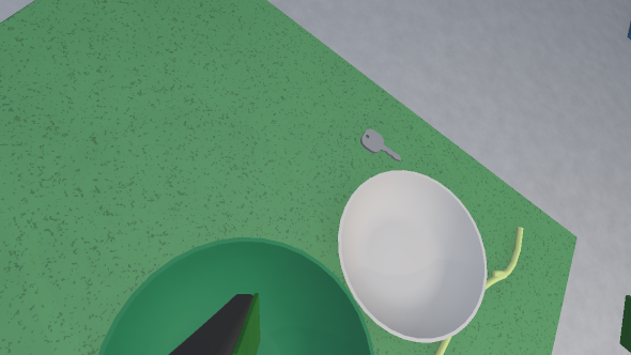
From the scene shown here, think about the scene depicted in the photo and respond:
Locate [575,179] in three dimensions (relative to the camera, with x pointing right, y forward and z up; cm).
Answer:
(102.9, 168.0, -0.6)

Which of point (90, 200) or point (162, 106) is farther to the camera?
point (162, 106)

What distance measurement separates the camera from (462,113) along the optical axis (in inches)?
62.22

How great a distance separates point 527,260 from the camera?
460 millimetres

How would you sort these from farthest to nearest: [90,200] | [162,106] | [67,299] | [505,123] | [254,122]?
1. [505,123]
2. [254,122]
3. [162,106]
4. [90,200]
5. [67,299]

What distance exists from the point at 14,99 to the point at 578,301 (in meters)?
1.68

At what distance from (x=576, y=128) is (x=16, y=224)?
6.581ft

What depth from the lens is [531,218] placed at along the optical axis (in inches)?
19.03

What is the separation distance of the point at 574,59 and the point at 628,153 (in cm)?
48.6

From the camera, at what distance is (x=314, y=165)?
0.41 metres

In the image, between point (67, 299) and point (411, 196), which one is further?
point (411, 196)

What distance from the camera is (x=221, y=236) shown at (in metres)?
0.35

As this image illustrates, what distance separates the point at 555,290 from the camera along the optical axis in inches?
18.10

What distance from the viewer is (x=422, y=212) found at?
1.379ft

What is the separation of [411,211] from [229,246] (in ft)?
0.65

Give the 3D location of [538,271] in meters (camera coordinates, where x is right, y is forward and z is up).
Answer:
(0.241, 0.460, -0.101)

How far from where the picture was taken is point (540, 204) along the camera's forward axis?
1561 millimetres
